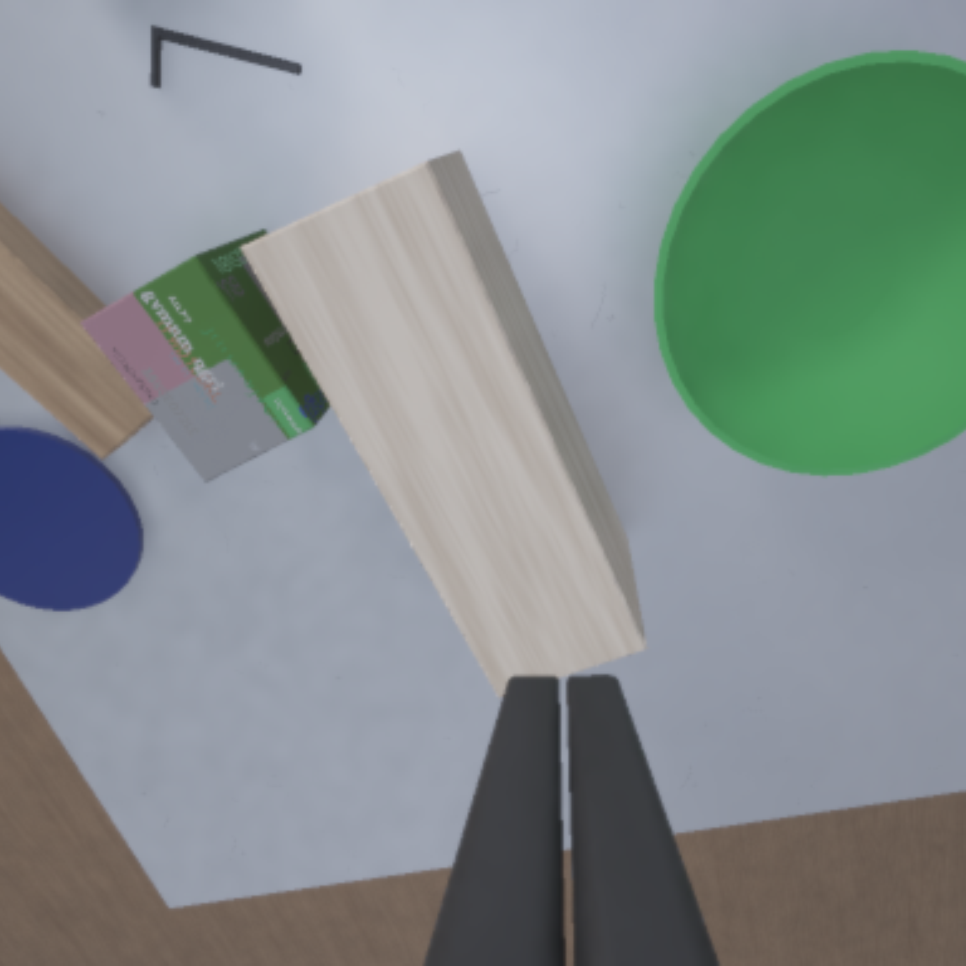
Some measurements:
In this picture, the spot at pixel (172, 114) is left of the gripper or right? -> The answer is left.
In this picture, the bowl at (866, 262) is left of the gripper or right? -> The answer is right.
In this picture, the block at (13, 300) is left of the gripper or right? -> The answer is left.
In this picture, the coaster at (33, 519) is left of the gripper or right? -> The answer is left.
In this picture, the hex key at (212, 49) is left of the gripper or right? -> The answer is left.
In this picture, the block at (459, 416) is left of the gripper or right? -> The answer is left.
